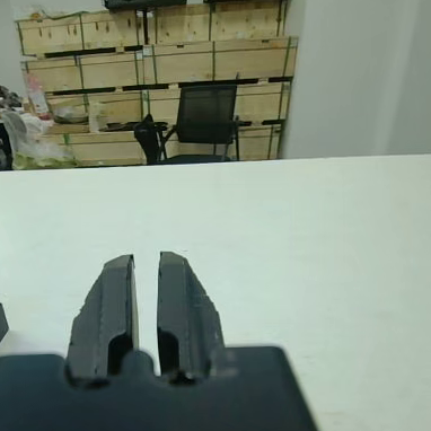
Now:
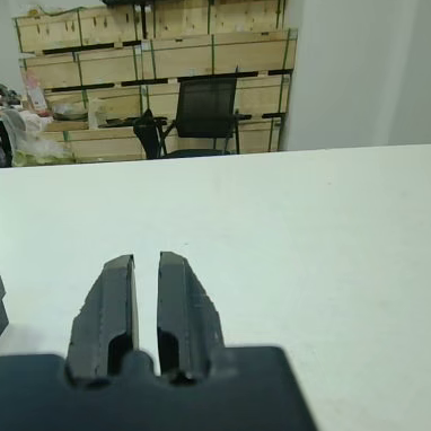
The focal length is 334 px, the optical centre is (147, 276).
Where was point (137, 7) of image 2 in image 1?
[139, 12]
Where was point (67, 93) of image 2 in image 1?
[68, 96]
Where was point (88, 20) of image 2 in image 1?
[90, 25]
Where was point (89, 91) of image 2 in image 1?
[90, 95]
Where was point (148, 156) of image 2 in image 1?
[148, 160]
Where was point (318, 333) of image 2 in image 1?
[316, 343]
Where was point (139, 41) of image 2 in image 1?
[141, 46]
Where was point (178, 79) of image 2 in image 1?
[179, 85]
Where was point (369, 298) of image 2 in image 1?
[367, 308]
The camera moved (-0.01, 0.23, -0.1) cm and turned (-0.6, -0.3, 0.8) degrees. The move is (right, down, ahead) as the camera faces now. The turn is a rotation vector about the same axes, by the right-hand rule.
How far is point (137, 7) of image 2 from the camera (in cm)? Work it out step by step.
Same point in image 1: (139, 12)
Lens distortion: small
With the camera's turn undone = (139, 12) rotated by (0.6, 0.3, -0.8) degrees = (137, 6)
Parallax in y = 6 - 7 = -1 px, too small to triangulate
Estimated depth ≈ 251.3 cm
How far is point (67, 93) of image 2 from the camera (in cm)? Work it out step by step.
Same point in image 1: (68, 96)
Lens distortion: small
With the camera's turn undone = (68, 96) rotated by (0.6, 0.3, -0.8) degrees = (67, 93)
Parallax in x = 67 - 67 = 0 px, too small to triangulate
Estimated depth ≈ 283.9 cm
